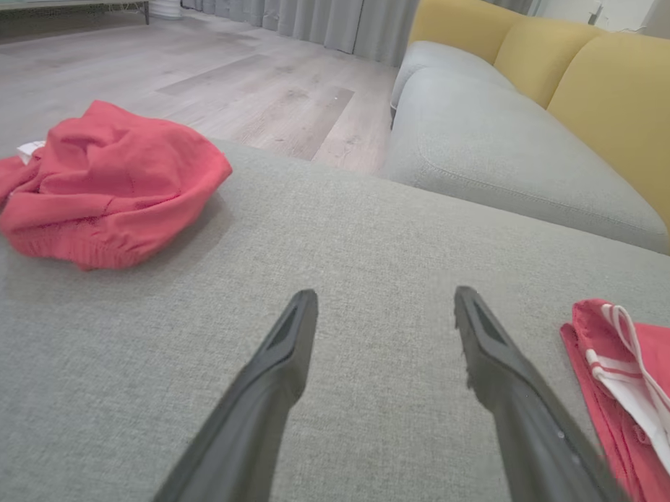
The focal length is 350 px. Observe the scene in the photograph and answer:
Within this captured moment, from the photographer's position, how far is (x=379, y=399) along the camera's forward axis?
190 millimetres

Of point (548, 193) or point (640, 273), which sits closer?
point (640, 273)

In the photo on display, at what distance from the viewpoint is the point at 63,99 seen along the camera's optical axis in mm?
1393

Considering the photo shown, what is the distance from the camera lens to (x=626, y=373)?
192 mm

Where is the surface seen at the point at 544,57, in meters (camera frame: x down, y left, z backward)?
(-0.907, -0.968, -1.535)

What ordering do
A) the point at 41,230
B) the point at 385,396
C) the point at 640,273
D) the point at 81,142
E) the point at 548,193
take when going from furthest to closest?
the point at 548,193, the point at 640,273, the point at 81,142, the point at 41,230, the point at 385,396

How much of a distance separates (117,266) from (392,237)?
0.669 feet

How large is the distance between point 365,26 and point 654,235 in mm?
3407

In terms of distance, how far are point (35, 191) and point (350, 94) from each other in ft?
7.093

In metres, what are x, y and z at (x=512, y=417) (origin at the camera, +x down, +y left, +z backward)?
(0.034, -0.035, -0.065)

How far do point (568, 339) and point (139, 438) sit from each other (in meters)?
0.267

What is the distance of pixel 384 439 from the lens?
0.174m

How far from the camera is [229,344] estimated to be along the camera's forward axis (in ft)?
0.682

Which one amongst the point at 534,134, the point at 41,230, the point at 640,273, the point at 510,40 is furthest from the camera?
the point at 510,40

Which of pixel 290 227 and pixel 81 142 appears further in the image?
pixel 290 227

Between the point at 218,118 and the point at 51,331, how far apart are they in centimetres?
145.6

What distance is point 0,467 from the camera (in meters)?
0.152

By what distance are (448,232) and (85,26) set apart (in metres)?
2.899

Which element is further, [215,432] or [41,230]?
[41,230]

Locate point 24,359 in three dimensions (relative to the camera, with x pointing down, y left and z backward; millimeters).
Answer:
(55, 156, -189)

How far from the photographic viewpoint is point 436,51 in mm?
1994

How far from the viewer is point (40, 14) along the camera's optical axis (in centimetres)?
235.1

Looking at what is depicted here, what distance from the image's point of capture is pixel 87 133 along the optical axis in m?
0.245
